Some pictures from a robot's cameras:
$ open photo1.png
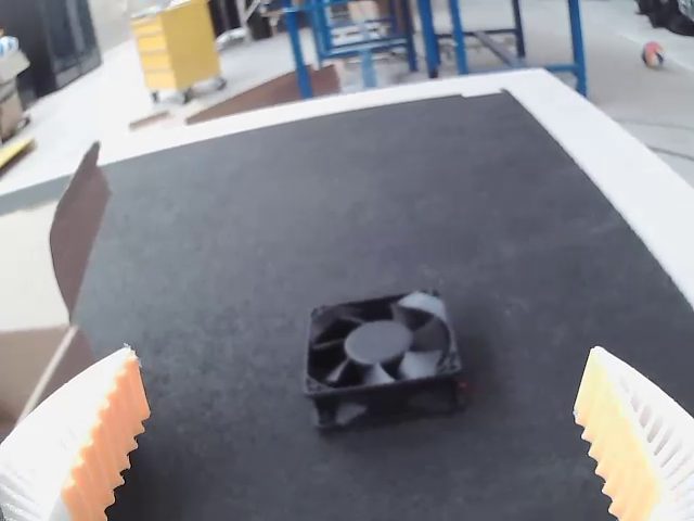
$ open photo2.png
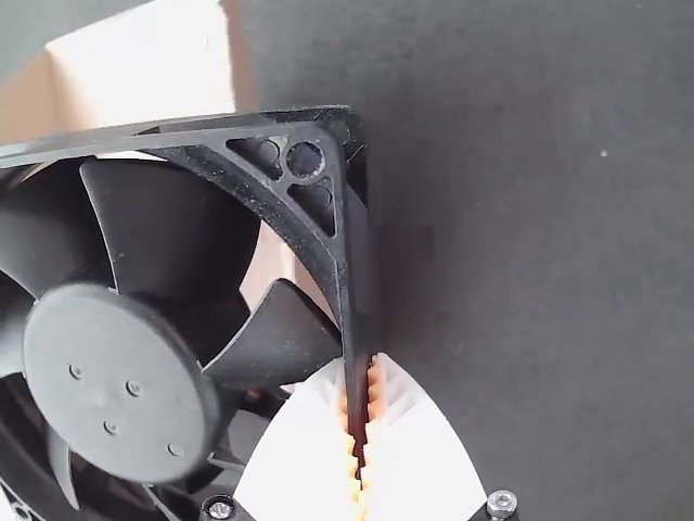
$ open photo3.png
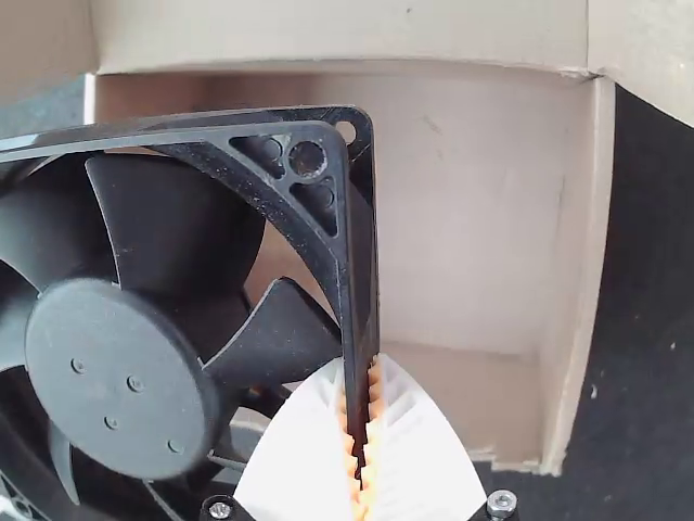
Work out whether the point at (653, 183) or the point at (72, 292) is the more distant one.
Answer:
The point at (653, 183).
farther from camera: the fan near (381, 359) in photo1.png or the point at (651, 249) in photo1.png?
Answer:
The point at (651, 249) in photo1.png.
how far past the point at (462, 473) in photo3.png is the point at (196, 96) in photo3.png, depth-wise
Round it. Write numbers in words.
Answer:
Six inches.
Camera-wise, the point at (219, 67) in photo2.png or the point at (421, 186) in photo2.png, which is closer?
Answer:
The point at (219, 67) in photo2.png.
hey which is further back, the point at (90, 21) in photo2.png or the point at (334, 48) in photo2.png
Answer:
The point at (90, 21) in photo2.png.
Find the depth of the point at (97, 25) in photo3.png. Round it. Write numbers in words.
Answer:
Seven inches.
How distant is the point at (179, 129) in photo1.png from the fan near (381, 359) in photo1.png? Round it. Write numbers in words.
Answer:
Thirty-four inches.
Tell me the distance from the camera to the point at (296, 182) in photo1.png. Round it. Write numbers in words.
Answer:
Twenty-eight inches.
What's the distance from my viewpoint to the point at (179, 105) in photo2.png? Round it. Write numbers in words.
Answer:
Twelve inches.
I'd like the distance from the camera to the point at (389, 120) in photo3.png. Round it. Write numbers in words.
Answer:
Ten inches.
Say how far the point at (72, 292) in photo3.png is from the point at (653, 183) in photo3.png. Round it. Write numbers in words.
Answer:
Nine inches.
